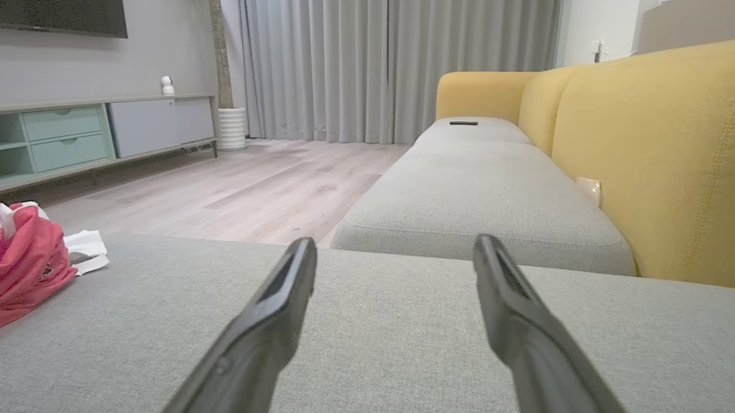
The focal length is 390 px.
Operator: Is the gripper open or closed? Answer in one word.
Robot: Open
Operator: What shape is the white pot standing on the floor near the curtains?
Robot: Roughly cylindrical, with ridged sides
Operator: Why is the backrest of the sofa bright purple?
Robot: The sofa's backrest is yellow, not purple.
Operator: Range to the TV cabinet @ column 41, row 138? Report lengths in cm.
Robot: The depth is 199cm.
